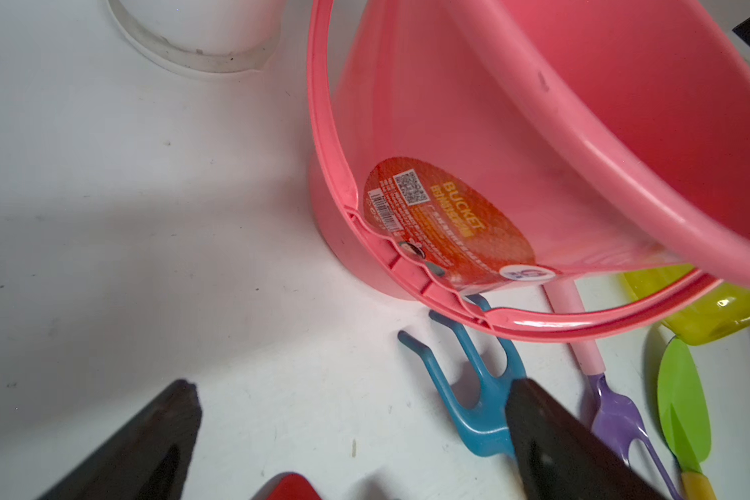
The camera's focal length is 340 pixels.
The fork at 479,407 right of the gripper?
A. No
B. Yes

B.

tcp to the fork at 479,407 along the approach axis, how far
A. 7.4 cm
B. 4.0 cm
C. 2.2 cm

A.

